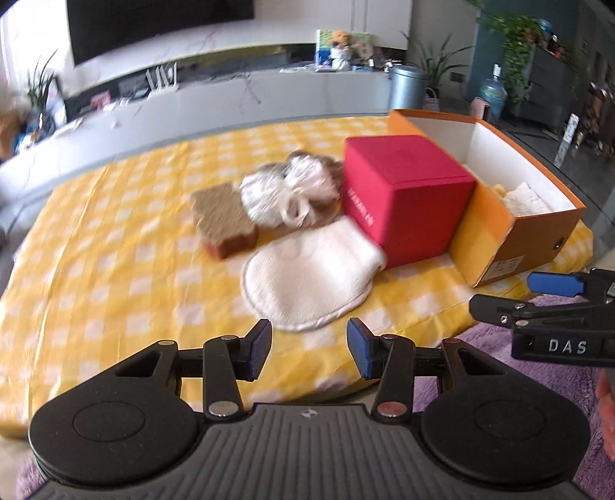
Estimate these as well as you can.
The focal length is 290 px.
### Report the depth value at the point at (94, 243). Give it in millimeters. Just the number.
348

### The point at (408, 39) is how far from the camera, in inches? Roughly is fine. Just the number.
64

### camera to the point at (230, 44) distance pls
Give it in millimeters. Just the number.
1403

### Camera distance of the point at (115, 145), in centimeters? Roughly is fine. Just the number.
139

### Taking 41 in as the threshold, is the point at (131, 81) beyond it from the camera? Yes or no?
yes

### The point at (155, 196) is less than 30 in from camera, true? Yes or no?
yes

